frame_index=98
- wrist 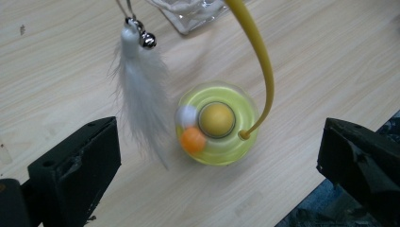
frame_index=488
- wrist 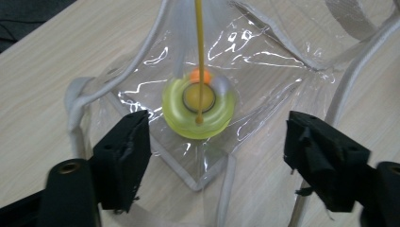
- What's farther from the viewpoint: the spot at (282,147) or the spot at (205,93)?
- The spot at (282,147).
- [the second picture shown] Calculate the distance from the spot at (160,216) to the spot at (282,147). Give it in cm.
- 18.2 cm.
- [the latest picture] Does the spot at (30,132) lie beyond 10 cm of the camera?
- Yes.
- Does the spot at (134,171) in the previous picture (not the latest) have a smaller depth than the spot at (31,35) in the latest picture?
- Yes.
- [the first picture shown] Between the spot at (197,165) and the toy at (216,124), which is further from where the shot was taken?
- The spot at (197,165).
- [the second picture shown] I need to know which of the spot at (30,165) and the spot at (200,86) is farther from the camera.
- The spot at (30,165).
